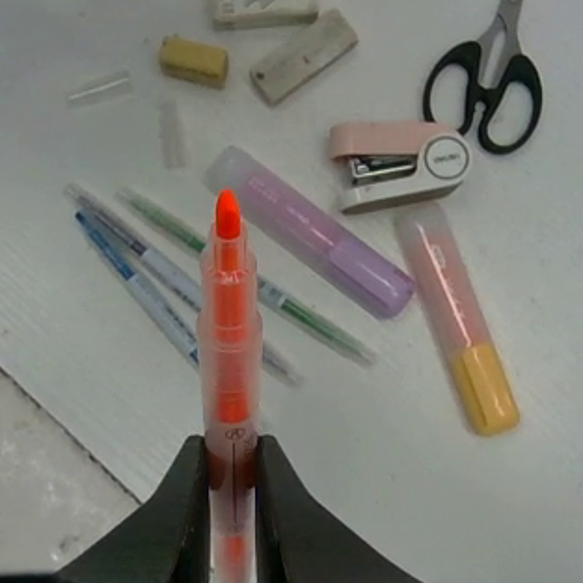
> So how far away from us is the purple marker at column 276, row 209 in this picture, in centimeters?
36.0
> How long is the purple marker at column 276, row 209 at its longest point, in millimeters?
117
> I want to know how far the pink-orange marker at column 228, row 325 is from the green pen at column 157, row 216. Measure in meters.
0.275
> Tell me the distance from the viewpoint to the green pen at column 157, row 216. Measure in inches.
14.7
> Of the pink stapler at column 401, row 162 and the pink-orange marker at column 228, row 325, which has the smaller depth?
pink-orange marker
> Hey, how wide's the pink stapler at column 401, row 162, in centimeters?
3.9
